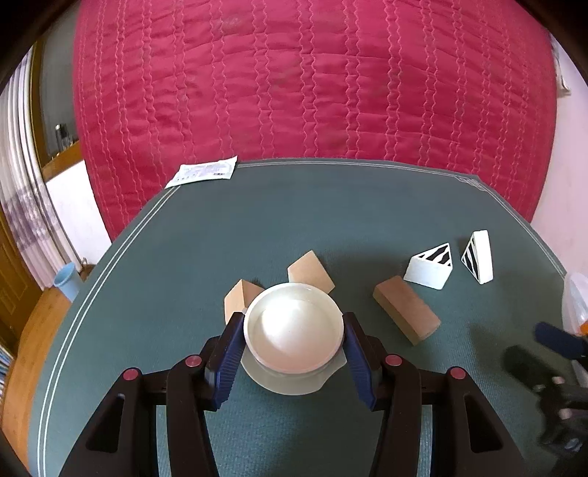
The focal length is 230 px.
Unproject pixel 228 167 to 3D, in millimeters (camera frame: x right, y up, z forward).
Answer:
(-144, 192, 438)

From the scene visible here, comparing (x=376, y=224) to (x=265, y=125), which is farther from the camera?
(x=265, y=125)

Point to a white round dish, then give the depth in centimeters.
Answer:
(293, 327), 11.2 centimeters

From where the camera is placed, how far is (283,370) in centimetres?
9.4

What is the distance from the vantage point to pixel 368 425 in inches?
4.39

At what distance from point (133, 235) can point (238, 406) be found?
0.292m

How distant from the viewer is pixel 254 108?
429mm

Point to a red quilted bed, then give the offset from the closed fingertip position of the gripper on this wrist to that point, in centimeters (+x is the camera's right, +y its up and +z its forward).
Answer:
(312,81), offset (3.6, 42.7, 26.0)

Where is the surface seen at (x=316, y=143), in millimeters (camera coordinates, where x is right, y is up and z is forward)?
(46, 270, 481)

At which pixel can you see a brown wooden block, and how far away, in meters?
(406, 310), 0.161 meters

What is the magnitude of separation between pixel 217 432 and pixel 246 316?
0.088 metres

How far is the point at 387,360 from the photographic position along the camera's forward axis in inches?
3.06

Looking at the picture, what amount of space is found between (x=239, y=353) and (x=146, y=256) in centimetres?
22.4

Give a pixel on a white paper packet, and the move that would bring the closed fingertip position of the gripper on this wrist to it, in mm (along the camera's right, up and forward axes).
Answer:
(203,171), offset (-198, 222, 300)

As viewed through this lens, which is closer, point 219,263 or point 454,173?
point 219,263

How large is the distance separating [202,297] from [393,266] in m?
0.189

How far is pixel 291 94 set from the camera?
410 millimetres

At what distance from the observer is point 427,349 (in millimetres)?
148

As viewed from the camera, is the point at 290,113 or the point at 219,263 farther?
the point at 290,113

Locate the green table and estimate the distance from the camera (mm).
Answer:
(331, 206), 310 mm

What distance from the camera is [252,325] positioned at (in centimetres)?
11.0

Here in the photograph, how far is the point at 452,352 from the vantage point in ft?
0.465
